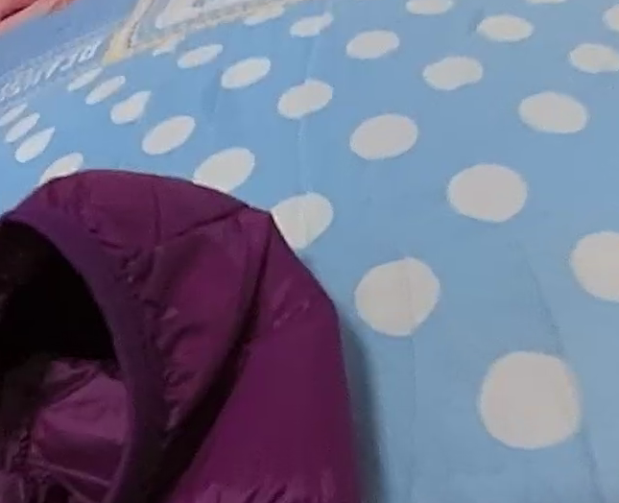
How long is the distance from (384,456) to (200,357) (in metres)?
0.053

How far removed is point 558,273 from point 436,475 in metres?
0.075

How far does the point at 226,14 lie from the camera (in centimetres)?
42.3

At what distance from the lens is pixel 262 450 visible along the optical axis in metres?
0.125

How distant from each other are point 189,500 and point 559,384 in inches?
3.88

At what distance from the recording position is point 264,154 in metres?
0.261

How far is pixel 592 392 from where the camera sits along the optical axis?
139 millimetres

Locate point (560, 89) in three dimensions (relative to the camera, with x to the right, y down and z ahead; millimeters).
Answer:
(109, -75, 238)

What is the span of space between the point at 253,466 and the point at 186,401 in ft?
0.071

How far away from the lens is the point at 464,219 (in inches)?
7.75

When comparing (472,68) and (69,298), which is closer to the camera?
(69,298)

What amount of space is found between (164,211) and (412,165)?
0.341ft

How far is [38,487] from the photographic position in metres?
0.128

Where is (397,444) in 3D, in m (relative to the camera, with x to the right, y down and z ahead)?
(0.023, 0.049, 0.145)

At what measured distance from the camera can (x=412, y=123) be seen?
0.808 feet

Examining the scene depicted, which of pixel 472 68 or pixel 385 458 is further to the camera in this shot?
pixel 472 68

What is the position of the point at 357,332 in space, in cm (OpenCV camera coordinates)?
(1.4, 2.4, 17.6)

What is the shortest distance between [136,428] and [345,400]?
4.9 cm

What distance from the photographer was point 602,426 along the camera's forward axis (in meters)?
0.131

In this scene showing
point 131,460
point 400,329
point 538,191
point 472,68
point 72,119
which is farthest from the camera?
point 72,119

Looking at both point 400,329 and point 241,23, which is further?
point 241,23

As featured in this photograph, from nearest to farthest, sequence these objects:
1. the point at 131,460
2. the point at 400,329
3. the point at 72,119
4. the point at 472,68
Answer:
the point at 131,460 < the point at 400,329 < the point at 472,68 < the point at 72,119

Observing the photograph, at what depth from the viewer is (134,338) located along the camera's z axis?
5.14 inches
